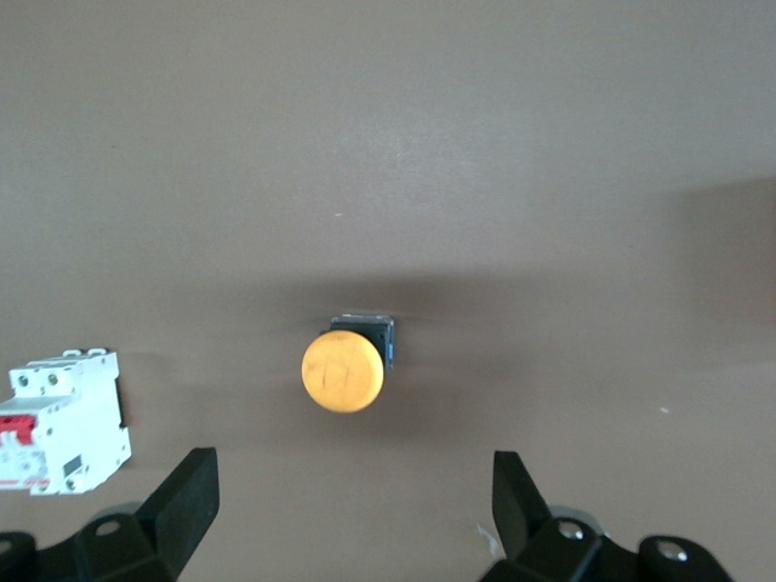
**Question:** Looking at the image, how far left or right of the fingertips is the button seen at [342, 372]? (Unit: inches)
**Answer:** 0.4 inches to the left

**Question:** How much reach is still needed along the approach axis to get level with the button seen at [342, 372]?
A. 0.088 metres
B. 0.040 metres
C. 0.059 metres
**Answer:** C

